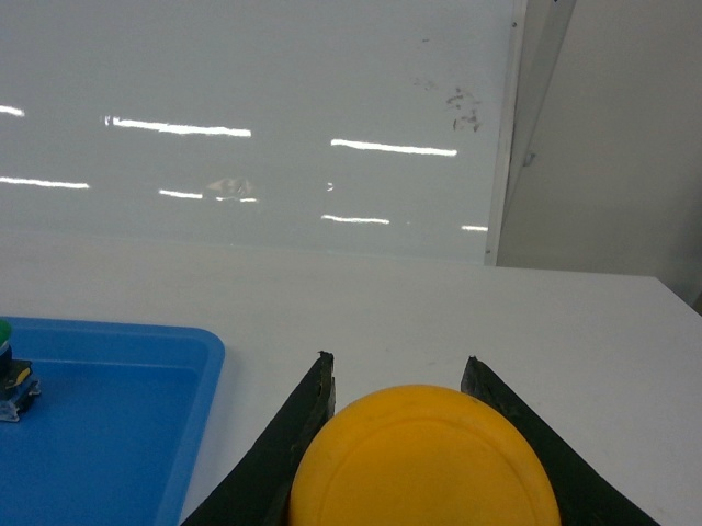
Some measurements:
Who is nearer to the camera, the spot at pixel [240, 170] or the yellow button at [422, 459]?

the yellow button at [422, 459]

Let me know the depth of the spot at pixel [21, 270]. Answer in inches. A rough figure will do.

approx. 19 in

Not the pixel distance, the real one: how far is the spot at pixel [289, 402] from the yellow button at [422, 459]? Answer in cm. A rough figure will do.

approx. 3 cm

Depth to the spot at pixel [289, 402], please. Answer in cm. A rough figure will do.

approx. 8 cm

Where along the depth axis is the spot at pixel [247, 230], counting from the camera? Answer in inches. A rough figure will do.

approx. 23 in

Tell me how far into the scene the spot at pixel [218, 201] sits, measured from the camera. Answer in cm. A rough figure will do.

approx. 58 cm

